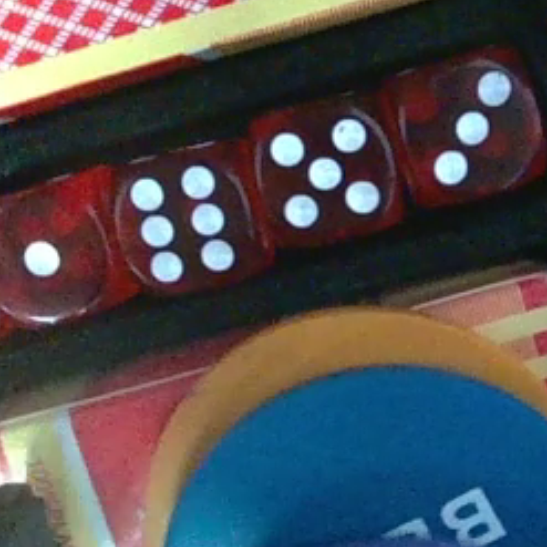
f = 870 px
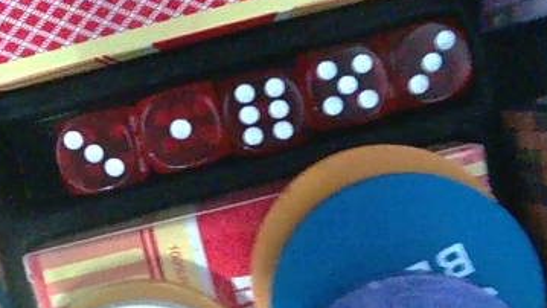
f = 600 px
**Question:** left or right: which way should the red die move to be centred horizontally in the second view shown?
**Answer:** right

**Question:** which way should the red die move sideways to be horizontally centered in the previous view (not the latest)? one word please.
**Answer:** left

